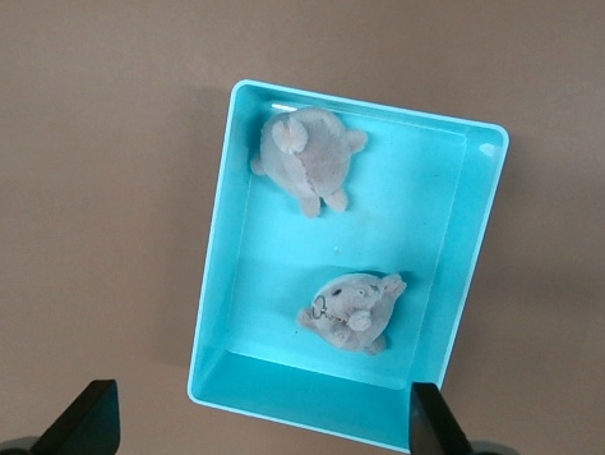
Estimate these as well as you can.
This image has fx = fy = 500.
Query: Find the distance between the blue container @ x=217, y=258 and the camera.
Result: 49.3 centimeters
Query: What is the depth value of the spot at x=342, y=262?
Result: 56.0 centimeters
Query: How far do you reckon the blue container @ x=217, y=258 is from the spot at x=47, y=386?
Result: 33.0 centimeters
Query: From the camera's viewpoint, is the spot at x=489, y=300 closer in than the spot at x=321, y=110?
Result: Nope
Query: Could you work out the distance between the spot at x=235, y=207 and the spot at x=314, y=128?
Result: 12.0 centimeters
